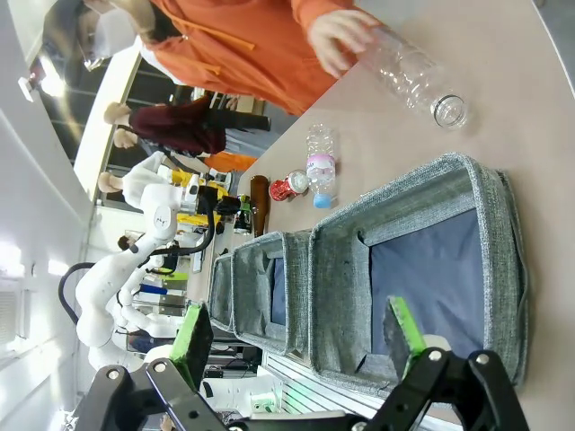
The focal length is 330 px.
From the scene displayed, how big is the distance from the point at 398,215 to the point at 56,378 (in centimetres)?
476.0

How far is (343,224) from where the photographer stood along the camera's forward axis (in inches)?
17.92

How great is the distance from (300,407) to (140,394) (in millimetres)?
908

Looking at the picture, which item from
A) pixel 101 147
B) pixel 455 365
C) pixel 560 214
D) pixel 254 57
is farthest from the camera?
pixel 101 147

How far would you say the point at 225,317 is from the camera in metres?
1.075

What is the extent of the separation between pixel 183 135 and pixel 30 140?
180.1 cm

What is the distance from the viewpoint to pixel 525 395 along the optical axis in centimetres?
21.5

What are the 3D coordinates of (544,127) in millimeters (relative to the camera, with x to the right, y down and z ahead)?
(253, -93, 239)

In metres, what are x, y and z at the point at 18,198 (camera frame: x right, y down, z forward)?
(-2.519, -0.215, 2.275)

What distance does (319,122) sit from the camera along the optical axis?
0.715 metres

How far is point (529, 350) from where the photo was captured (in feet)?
0.741

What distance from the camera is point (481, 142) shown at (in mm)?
317

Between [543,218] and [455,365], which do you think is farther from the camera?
[543,218]

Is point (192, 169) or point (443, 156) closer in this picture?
point (443, 156)

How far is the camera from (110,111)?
77.81 inches

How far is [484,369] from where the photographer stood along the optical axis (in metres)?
0.081

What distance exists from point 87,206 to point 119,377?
19.222 ft

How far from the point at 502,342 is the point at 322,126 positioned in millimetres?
582

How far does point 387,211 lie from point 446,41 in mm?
260

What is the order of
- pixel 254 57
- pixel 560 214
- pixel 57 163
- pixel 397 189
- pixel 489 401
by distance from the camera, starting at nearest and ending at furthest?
pixel 489 401, pixel 560 214, pixel 397 189, pixel 254 57, pixel 57 163

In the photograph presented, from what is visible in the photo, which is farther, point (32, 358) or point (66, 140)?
point (66, 140)

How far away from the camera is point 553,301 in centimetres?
21.5

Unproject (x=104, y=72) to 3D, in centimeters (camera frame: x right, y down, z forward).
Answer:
(-352.8, -287.6, 507.9)
